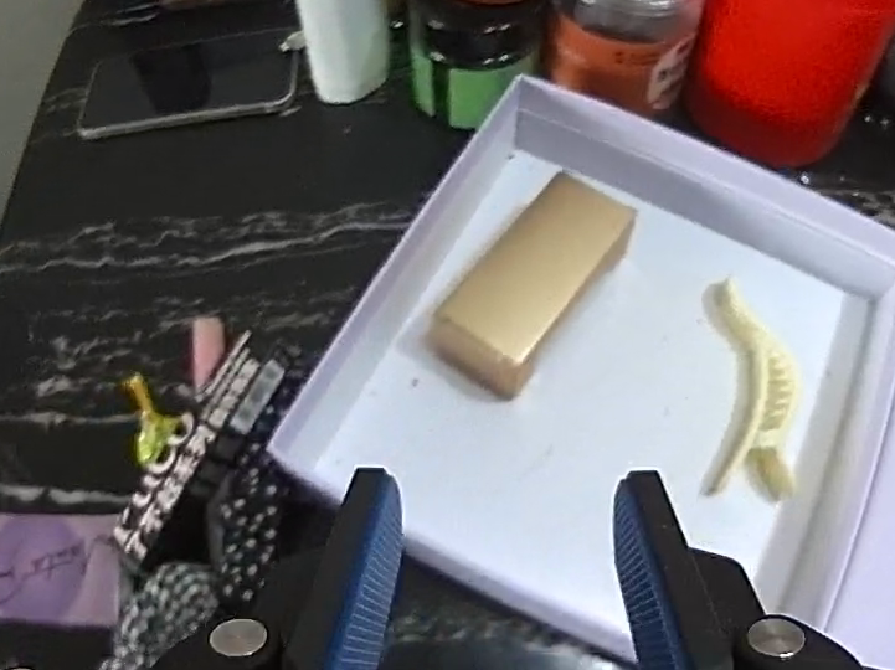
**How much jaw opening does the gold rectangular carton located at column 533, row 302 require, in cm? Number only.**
4.7

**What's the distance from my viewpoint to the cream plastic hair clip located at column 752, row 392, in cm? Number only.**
34.9

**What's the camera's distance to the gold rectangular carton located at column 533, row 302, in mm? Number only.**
329

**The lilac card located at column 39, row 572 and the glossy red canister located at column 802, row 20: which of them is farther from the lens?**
glossy red canister

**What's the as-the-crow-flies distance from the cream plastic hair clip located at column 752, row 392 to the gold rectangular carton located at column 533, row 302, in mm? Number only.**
116

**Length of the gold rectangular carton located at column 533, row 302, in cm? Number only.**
10.6

